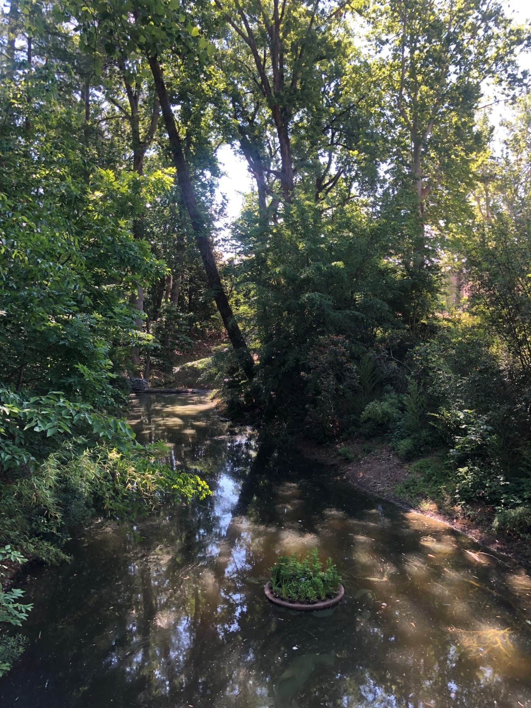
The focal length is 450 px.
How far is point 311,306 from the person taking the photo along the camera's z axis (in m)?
11.0

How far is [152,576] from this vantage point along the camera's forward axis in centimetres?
539

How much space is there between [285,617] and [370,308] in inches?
336

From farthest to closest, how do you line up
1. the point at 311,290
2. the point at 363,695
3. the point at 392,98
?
1. the point at 392,98
2. the point at 311,290
3. the point at 363,695

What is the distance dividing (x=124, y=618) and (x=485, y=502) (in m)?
5.04

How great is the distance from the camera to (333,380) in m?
10.1

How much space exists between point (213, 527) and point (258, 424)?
7342 mm

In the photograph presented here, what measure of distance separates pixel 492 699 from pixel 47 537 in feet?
16.2

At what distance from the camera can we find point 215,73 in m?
16.4

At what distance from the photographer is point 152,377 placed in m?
24.4

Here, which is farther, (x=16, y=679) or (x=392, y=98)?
(x=392, y=98)

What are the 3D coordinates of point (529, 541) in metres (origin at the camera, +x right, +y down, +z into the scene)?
(3.28, 2.33, 5.54)

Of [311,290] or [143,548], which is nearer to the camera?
[143,548]

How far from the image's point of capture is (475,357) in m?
6.52

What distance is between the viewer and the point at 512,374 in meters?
6.04

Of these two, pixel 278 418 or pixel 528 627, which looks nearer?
pixel 528 627

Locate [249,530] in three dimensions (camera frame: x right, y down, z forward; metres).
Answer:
(-0.24, 2.68, 6.76)

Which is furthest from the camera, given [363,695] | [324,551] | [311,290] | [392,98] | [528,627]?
[392,98]

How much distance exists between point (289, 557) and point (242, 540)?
3.41ft

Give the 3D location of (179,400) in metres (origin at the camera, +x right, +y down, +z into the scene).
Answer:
(-3.90, 2.11, 20.11)

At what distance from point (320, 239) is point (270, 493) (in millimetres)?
6473

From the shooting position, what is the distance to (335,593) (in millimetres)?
4816

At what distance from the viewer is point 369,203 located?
53.8ft
